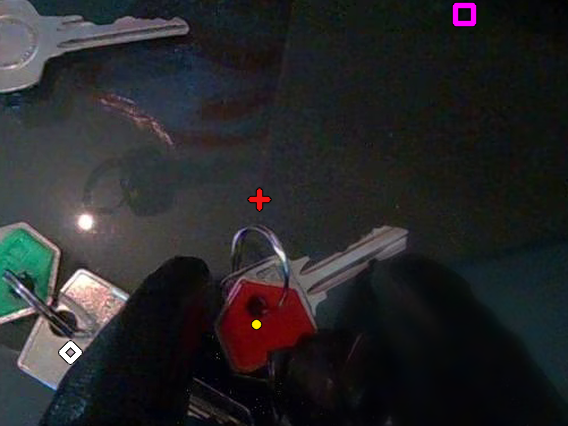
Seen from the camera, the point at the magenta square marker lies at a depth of 13.6 cm.
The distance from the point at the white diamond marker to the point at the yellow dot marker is 4.4 cm.
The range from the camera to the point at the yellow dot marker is 10.1 cm.
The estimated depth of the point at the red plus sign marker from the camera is 12.0 cm.
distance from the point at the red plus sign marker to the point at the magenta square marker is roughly 8.0 cm
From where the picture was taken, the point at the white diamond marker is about 10.2 cm away.
